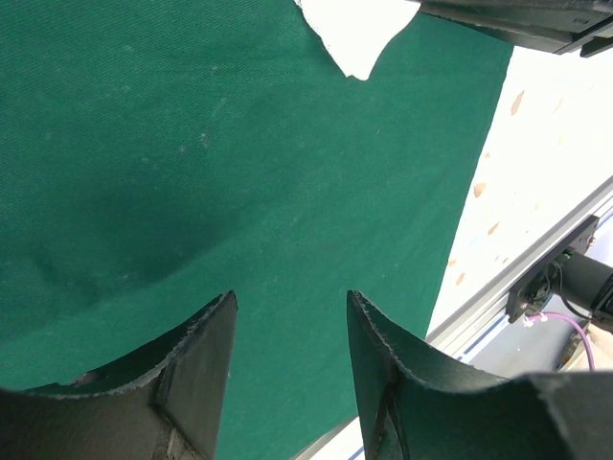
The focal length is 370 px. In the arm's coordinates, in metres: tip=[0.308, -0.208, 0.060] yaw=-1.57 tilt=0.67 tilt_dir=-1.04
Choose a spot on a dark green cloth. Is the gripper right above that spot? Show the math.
Dark green cloth: pixel (192, 155)
Going straight down, the gripper lands at: (241, 244)
Error right in the image ≈ -0.018 m
Error up in the image ≈ 0.047 m
Image right, in the arm's axes = (cos(yaw), sin(yaw)) = (cos(-1.57), sin(-1.57)) = (0.001, -1.000)
Image up, in the arm's axes = (-sin(yaw), cos(yaw)) = (1.000, 0.001)
Move = error right × image right + error up × image up = -0.018 × (0.001, -1.000) + 0.047 × (1.000, 0.001) = (0.047, 0.018) m
Target = tip + move = (0.308, -0.208) + (0.047, 0.018) = (0.355, -0.190) m
Length of the move = √(0.047² + 0.018²) = 0.050 m
Lined up (within 0.02 m)? 0.050 ≥ 0.02, so no
